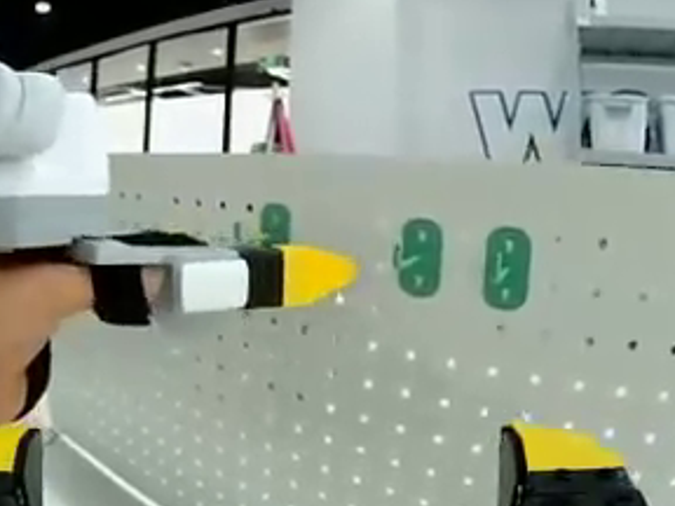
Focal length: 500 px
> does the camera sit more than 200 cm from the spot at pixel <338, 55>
Yes
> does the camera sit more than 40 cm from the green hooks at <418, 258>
No
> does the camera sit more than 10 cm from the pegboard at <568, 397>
Yes
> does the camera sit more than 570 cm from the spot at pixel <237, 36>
No
